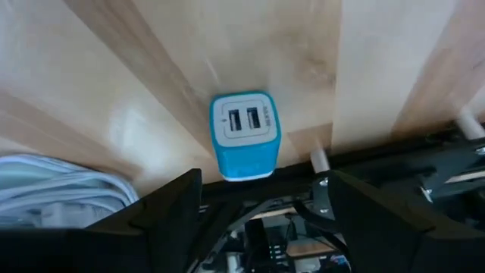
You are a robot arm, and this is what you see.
Compute the distance from the fingertips to the small cyan-and-white USB charger cube. Reply in plain English. The gap is 3 cm.
